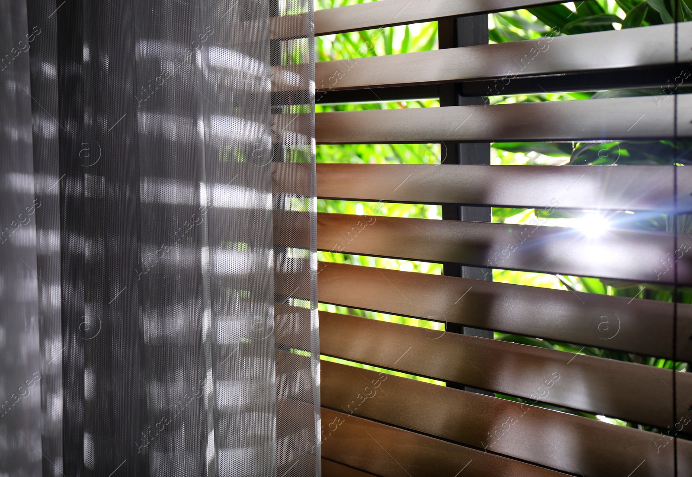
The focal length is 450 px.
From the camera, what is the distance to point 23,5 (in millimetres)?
1059

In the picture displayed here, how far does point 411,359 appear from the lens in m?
1.04

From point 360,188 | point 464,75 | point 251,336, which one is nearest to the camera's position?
point 251,336

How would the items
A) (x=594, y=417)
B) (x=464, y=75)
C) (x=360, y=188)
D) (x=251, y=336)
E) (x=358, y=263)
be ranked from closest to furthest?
(x=251, y=336), (x=464, y=75), (x=360, y=188), (x=594, y=417), (x=358, y=263)

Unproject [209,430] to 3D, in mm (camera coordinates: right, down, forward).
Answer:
(-258, 361, 854)

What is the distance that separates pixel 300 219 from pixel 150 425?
0.52m

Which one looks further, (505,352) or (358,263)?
(358,263)

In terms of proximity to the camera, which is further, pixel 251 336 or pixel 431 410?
pixel 431 410

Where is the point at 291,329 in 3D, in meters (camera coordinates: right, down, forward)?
(-0.09, 0.16, 0.77)

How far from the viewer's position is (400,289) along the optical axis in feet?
3.48

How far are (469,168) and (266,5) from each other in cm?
50

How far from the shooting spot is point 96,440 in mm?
980

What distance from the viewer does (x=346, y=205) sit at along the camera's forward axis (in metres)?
1.78

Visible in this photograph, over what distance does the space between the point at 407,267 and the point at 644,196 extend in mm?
1113

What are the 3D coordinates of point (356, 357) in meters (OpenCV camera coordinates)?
(0.03, 0.30, 1.12)

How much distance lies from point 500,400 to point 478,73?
67 cm

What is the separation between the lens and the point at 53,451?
105 cm

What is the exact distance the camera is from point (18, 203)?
1082 millimetres

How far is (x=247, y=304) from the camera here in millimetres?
780

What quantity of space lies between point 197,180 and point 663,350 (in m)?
0.86

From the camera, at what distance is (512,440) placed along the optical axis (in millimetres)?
899

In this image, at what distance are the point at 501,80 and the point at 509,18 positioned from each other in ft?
1.13

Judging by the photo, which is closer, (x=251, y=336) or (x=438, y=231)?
(x=251, y=336)
